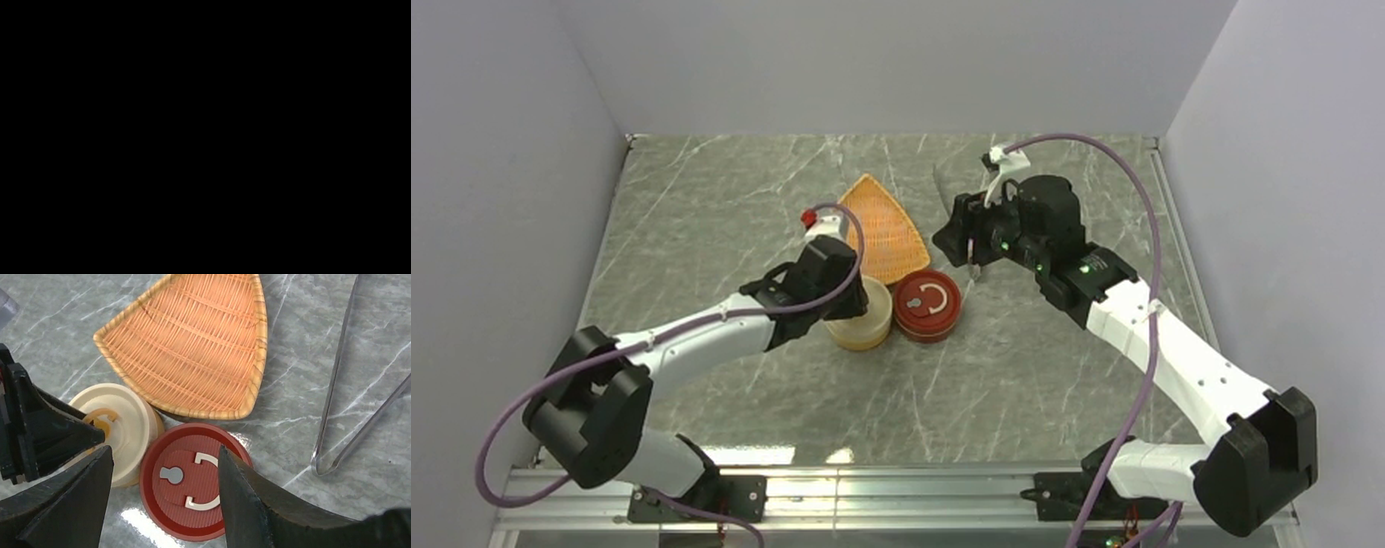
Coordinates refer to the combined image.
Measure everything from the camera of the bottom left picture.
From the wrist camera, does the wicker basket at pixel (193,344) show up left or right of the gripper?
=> right
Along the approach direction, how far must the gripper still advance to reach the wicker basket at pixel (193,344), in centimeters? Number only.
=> 25.3
